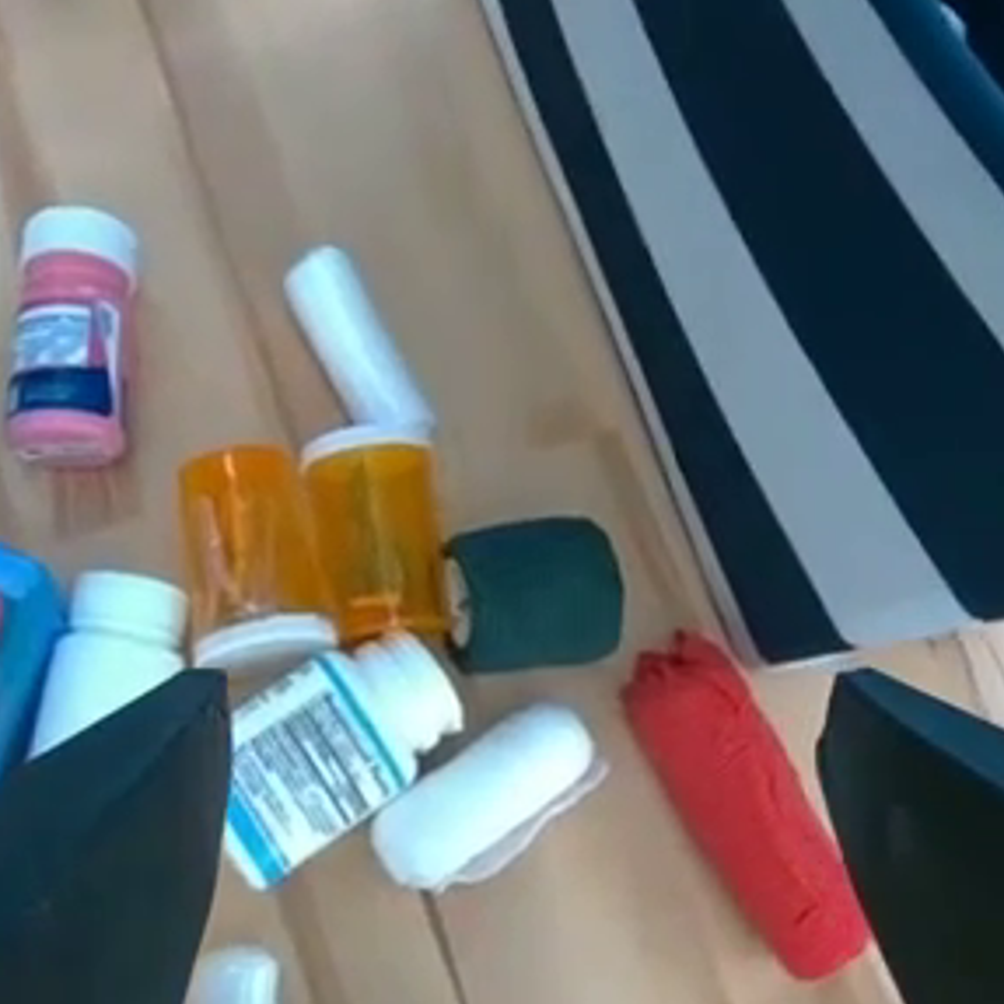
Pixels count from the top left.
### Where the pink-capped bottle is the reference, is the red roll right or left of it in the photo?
right

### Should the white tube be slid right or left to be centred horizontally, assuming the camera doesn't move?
right

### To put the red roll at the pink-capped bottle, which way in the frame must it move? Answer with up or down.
up

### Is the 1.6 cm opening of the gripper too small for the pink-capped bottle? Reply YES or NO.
YES

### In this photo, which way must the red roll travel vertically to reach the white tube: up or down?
up

